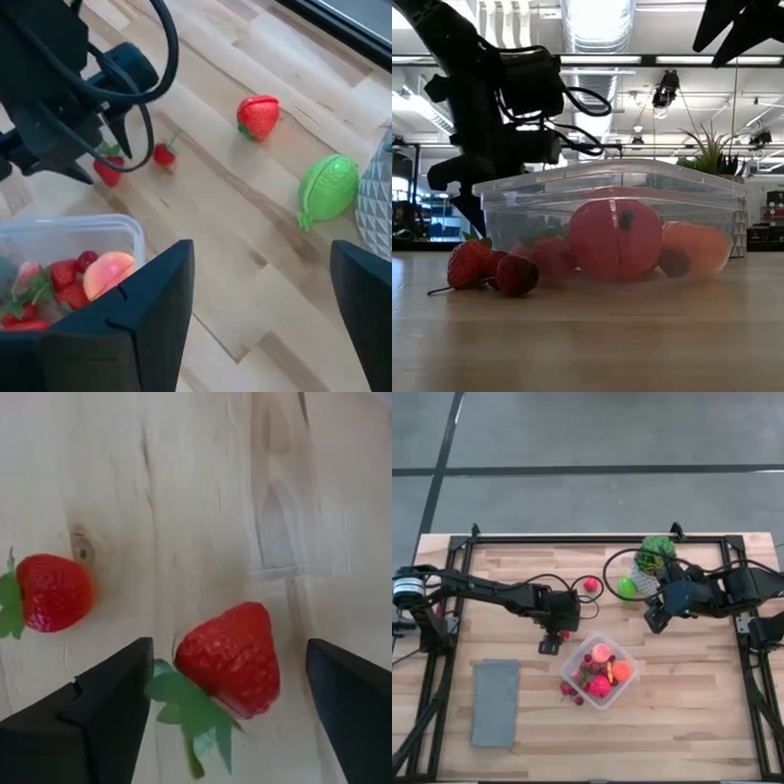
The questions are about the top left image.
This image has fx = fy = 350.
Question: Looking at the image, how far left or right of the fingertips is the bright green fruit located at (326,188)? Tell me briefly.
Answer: Looks like 7.5 cm to the right.

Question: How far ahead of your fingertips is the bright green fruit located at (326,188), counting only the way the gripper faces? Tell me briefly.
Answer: Around 22.8 cm to go.

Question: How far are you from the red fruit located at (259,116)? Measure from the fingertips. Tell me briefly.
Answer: Close to 29.4 cm.

